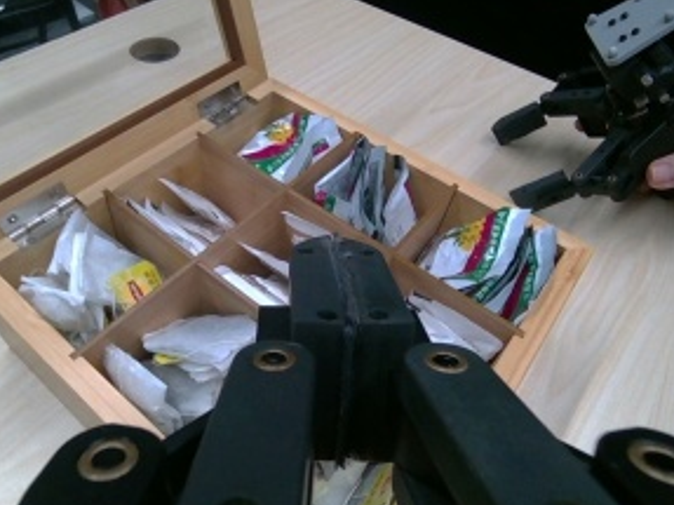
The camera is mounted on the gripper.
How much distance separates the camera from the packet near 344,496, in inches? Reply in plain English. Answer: The range from the camera to the packet near 344,496 is 7.4 inches.
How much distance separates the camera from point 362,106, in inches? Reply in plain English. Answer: The range from the camera to point 362,106 is 18.6 inches.
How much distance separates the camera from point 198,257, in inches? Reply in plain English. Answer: The range from the camera to point 198,257 is 9.6 inches.
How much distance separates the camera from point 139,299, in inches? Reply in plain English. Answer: The range from the camera to point 139,299 is 9.6 inches.
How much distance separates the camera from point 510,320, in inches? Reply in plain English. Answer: The range from the camera to point 510,320 is 10.0 inches.
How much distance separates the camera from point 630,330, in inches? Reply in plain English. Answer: The range from the camera to point 630,330 is 13.7 inches.
